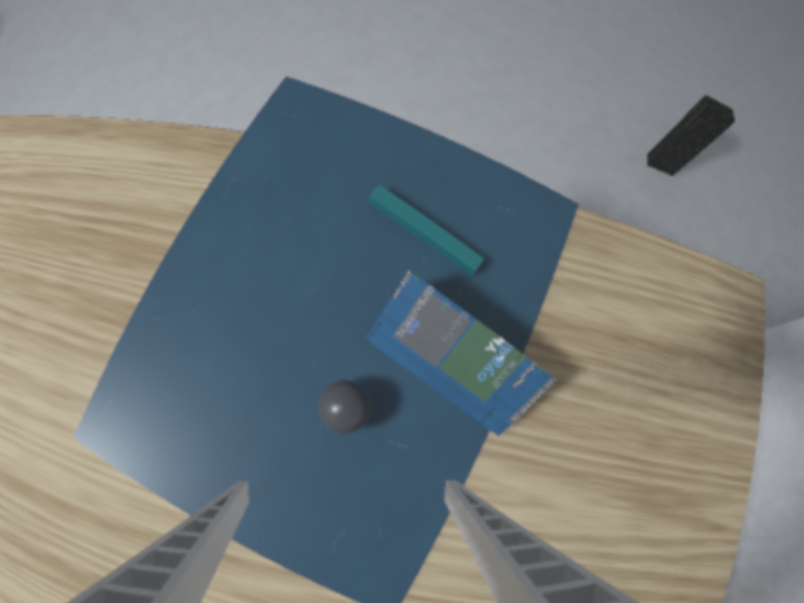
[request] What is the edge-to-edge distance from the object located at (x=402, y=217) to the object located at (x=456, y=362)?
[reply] ~0.05 m.
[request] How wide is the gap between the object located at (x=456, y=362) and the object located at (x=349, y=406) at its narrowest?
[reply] ~0.04 m.
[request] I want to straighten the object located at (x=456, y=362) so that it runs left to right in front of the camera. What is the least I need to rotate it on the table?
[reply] ~36°.
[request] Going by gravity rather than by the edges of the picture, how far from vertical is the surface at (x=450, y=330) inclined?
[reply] ~45°.
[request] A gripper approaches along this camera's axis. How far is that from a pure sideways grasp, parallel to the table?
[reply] ~75°.
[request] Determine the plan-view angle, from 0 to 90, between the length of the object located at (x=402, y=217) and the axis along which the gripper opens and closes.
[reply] ~38°.
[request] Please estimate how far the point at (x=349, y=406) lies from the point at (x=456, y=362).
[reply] ~0.09 m.
